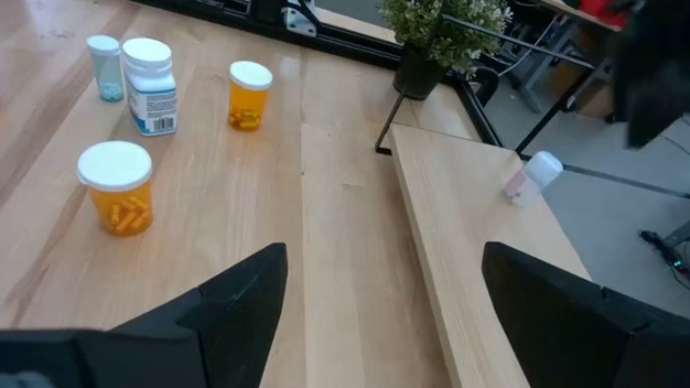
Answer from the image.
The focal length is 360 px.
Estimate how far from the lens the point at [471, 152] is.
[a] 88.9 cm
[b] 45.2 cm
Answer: b
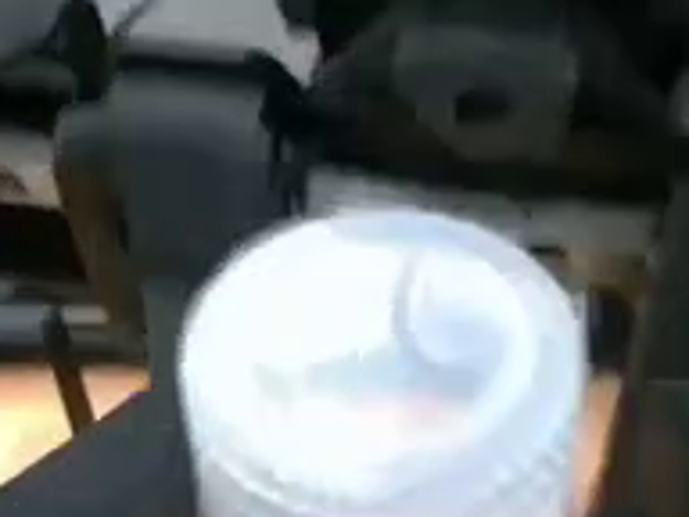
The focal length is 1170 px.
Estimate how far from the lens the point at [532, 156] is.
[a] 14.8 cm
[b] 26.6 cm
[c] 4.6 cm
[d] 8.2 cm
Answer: a
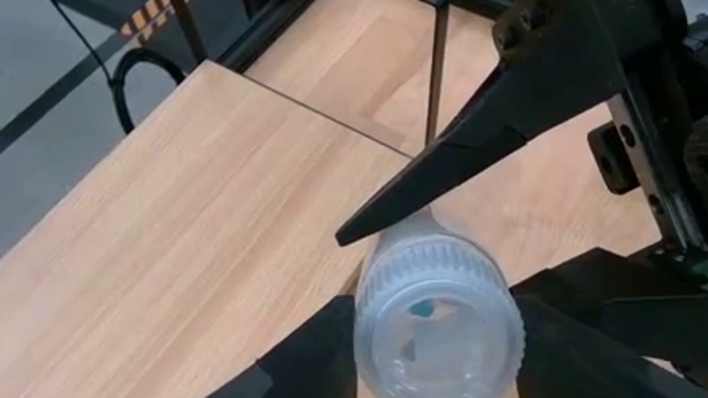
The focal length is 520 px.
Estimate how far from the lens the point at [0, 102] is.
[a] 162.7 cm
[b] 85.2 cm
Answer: a
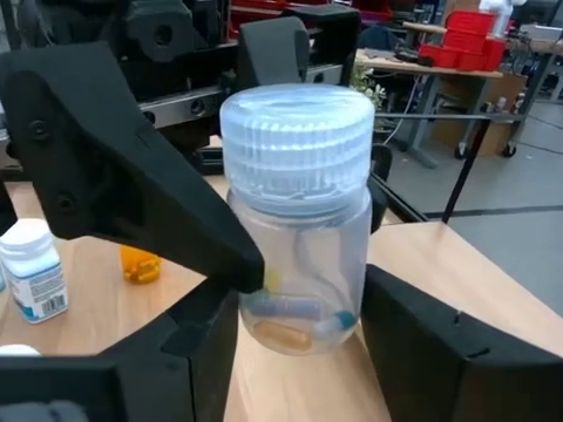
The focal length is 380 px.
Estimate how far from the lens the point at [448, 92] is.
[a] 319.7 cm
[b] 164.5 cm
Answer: a
